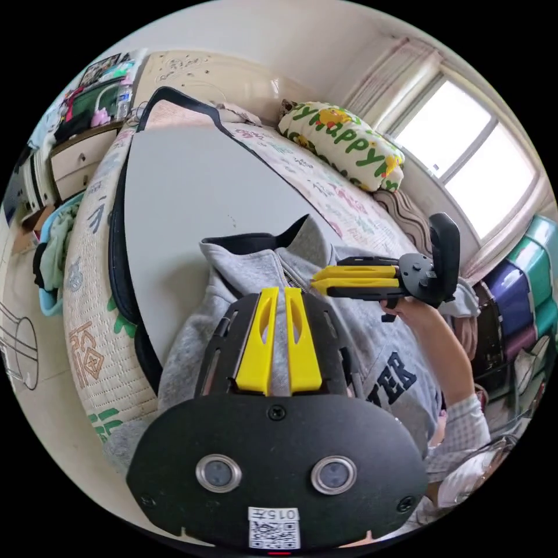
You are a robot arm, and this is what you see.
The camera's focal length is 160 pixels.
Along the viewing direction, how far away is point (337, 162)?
37.9 inches
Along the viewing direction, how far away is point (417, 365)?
11.9 inches
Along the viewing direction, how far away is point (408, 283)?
6.4 inches
